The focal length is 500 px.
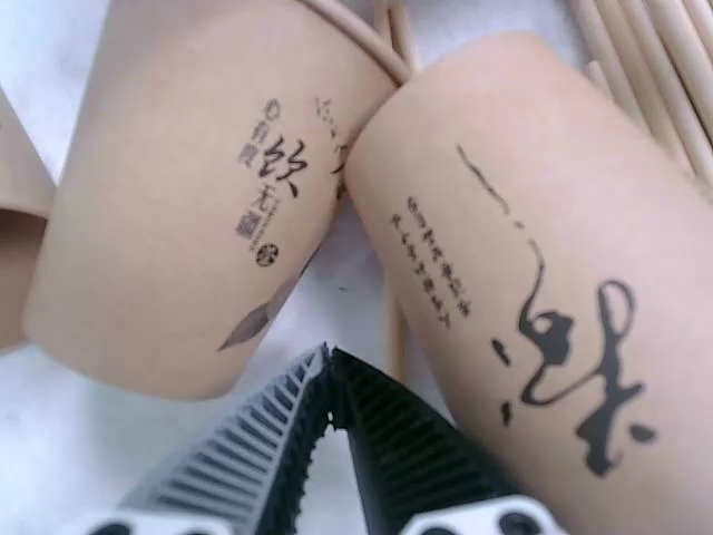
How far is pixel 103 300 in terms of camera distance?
0.104m

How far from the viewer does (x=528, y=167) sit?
86 mm

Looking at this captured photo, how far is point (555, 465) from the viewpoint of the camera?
7.8cm

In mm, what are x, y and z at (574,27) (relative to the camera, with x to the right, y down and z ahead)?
(61, -68, 140)

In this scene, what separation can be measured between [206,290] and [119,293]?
1.7cm

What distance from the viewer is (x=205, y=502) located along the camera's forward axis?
3.22 inches

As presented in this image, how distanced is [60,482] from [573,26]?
0.212 meters

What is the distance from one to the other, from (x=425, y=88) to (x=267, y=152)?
0.033m

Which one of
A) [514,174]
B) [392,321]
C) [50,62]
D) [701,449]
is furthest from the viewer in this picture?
[50,62]

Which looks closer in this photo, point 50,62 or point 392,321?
point 392,321

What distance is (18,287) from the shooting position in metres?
0.181

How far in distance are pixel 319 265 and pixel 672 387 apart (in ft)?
0.339

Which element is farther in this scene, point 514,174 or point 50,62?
point 50,62

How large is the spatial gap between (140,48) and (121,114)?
13mm

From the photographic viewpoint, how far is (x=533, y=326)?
81 millimetres

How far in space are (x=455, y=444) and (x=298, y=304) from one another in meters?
0.077

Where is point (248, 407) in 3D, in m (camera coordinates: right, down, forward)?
(-0.022, 0.027, 0.103)

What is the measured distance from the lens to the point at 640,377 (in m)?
0.071

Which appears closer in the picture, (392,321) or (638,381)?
(638,381)

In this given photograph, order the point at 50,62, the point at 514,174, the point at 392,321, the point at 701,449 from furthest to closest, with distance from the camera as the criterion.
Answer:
the point at 50,62, the point at 392,321, the point at 514,174, the point at 701,449

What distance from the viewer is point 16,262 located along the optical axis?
0.182m

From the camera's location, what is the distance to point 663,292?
73 millimetres

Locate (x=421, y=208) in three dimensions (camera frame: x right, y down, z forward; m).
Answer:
(0.013, -0.012, 0.095)
